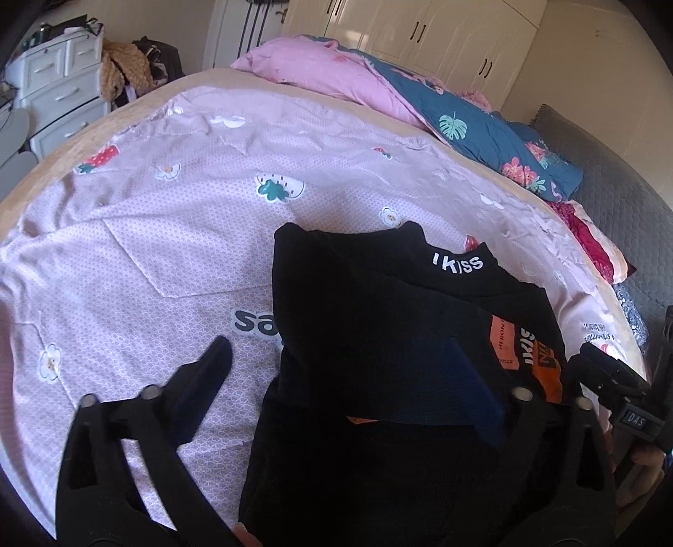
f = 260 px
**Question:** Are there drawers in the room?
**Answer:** Yes, at the left

**Question:** Find the distance between the bedspread at (168, 210) and the camera. A rough figure will do.
**Answer:** 213 mm

**Question:** Report the depth value at the point at (403, 142). A rough figure will do.
**Answer:** 582 mm

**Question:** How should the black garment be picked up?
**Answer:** Grip a fabric edge gently

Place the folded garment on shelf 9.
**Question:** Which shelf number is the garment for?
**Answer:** Shelf 9

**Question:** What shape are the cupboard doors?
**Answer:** Rectangular

